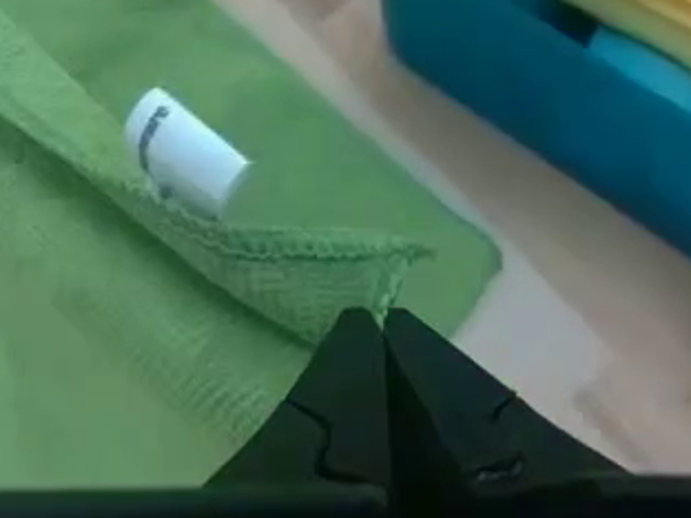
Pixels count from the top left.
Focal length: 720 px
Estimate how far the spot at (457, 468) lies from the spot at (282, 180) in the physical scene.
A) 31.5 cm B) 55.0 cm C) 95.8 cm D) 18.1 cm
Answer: D
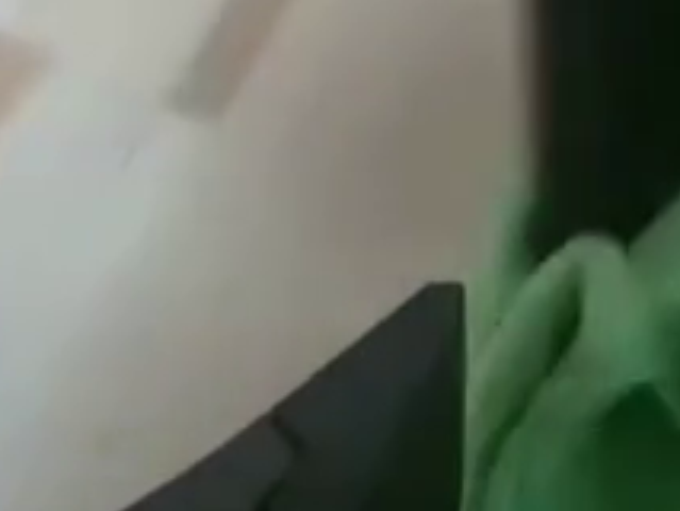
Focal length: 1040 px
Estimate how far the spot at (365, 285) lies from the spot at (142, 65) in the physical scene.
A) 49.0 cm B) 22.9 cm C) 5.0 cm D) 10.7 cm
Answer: C
